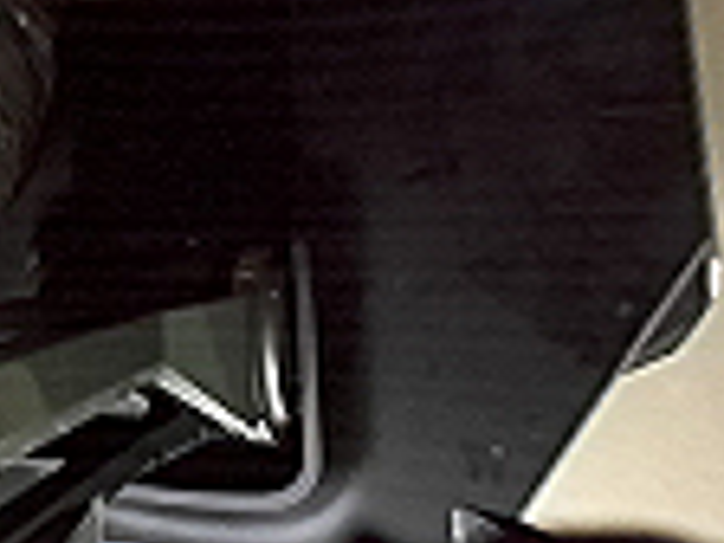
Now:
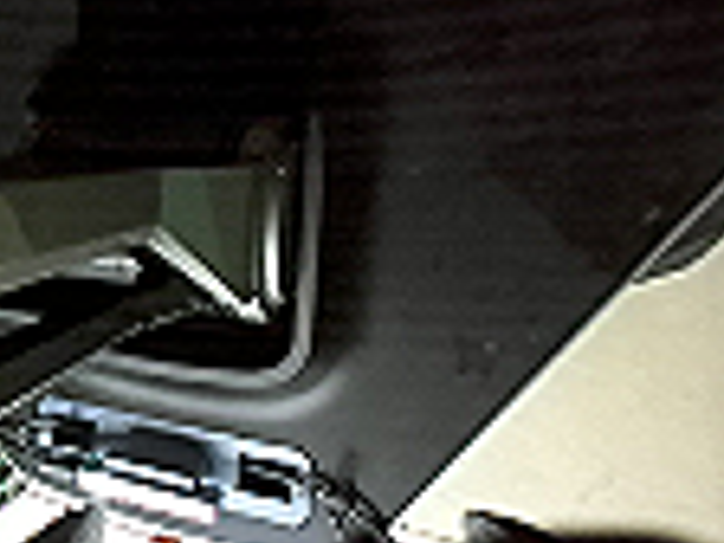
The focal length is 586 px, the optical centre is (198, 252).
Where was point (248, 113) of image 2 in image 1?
[238, 240]
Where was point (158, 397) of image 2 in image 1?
[177, 528]
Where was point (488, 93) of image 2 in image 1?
[454, 209]
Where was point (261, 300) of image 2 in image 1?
[267, 421]
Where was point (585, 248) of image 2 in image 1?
[569, 346]
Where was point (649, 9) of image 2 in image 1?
[584, 128]
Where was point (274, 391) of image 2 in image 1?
[290, 512]
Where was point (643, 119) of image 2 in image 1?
[598, 223]
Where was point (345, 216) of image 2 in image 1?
[339, 331]
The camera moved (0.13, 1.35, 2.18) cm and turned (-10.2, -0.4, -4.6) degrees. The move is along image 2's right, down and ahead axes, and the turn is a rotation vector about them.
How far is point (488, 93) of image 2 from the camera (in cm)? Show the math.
Match in image 1: (454, 209)
Lens distortion: small
Without the rotation = (454, 209) rotated by (10.2, 0.4, 4.6) degrees = (473, 123)
Parallax in y = 123 - 93 = 30 px
Pixels from centre = 123 - 252 = -129 px
Depth = (focal length * move down - pixels from centre * move ahead) / parallax = (586 * 1.35 - (-129) * 2.18) / 30 = (791.1 - (-281.22)) / 30 = 1072.32 / 30 = 35.7 cm
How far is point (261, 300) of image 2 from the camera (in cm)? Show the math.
Match in image 1: (267, 421)
Lens distortion: small
Without the rotation = (267, 421) rotated by (10.2, 0.4, 4.6) degrees = (259, 318)
Parallax in y = 318 - 300 = 18 px
Pixels from centre = 318 - 252 = 66 px
Depth = (focal length * move down - pixels from centre * move ahead) / parallax = (586 * 1.35 - 66 * 2.18) / 18 = (791.1 - 143.88) / 18 = 647.22 / 18 = 36.0 cm
